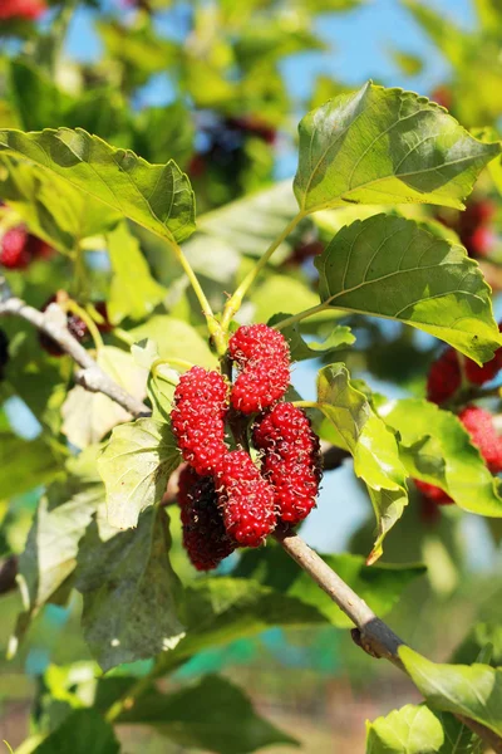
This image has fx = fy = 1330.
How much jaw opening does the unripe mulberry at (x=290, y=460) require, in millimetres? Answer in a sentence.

To fit around the unripe mulberry at (x=290, y=460), the fingers should spread 12 millimetres.

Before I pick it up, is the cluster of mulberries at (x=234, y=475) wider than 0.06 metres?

nope

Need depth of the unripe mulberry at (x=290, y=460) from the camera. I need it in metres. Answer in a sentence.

Seen from the camera, the unripe mulberry at (x=290, y=460) lies at a depth of 0.284 metres.

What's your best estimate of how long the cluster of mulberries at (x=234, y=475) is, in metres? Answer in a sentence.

Based on the photo, the length of the cluster of mulberries at (x=234, y=475) is estimated at 0.052 metres.

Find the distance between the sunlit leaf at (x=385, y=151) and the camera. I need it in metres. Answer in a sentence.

The sunlit leaf at (x=385, y=151) has a depth from the camera of 0.287 metres.

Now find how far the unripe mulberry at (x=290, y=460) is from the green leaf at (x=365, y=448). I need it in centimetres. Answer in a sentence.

Between the green leaf at (x=365, y=448) and the unripe mulberry at (x=290, y=460), the distance is 1.6 centimetres.

